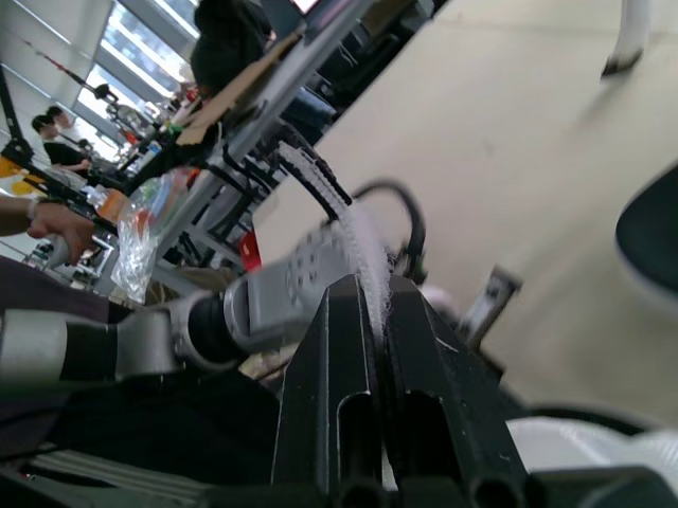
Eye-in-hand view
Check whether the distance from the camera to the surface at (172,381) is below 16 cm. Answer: Nope
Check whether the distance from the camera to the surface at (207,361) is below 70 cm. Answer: Yep
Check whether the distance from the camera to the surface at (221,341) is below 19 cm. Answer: Nope
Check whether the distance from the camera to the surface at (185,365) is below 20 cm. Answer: Nope
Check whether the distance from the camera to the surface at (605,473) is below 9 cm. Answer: Yep
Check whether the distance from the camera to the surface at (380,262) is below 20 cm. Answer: Yep
